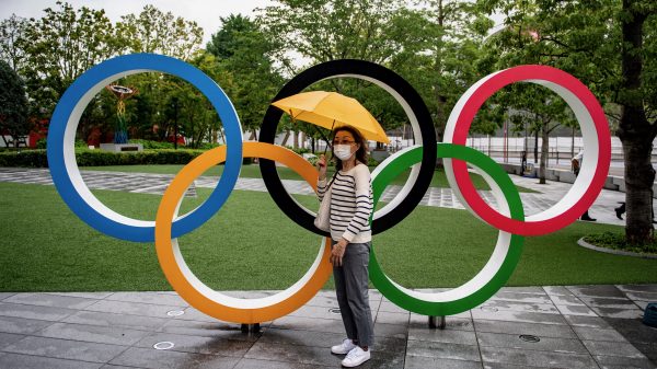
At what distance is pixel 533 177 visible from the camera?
30.0m

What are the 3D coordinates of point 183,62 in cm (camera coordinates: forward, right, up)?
(536, -153, 128)

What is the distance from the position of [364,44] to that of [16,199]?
15521mm

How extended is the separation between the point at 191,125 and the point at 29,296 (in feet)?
118

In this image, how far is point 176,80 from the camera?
38.8 m

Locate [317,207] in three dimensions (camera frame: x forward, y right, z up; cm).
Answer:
(1576, -36, -71)

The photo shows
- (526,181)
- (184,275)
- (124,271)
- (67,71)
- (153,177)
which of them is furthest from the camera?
(67,71)

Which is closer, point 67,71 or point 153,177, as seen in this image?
point 153,177

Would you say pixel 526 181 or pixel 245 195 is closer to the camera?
pixel 245 195

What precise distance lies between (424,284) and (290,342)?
3095 millimetres

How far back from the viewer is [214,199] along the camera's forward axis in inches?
217

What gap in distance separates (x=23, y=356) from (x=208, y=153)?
2.66m

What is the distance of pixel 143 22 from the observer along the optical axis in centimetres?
3888

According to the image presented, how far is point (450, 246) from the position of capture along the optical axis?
415 inches

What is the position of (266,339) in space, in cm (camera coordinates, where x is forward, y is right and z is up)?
(552, -67, -169)

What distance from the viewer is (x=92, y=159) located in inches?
1142

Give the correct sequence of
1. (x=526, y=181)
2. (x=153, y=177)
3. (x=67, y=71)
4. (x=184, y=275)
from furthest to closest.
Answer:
(x=67, y=71), (x=526, y=181), (x=153, y=177), (x=184, y=275)

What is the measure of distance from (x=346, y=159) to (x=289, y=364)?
2.05m

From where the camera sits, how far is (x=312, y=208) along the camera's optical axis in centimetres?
1566

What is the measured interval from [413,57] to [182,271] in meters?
20.0

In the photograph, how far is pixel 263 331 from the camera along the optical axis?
5.79 meters

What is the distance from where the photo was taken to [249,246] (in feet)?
33.2

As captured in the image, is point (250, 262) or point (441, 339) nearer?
point (441, 339)
